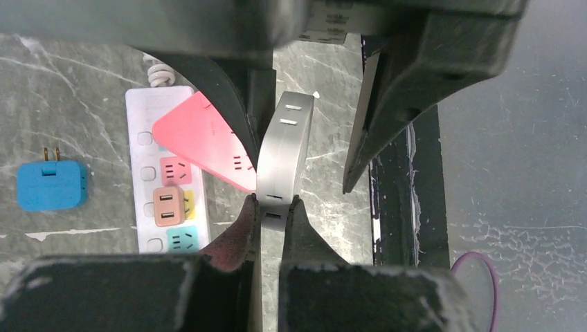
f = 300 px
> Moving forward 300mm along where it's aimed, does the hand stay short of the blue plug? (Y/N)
N
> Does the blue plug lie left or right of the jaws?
I'm going with left.
